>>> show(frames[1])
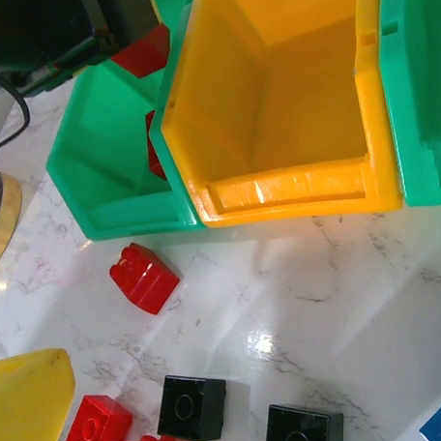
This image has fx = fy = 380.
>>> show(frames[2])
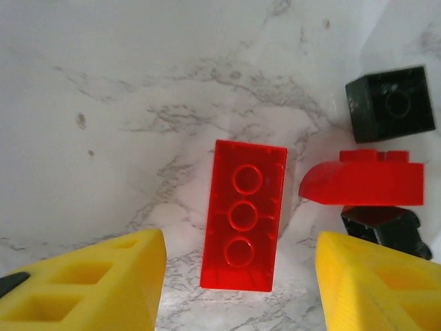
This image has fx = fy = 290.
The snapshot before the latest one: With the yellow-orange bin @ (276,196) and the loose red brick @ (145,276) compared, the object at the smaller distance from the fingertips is the yellow-orange bin.
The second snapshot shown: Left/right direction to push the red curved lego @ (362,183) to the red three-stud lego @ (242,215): left.
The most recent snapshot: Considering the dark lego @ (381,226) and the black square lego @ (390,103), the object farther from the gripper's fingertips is the black square lego.
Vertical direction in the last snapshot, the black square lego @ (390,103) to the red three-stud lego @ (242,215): down.
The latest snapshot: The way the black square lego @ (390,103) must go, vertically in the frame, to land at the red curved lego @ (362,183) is down.
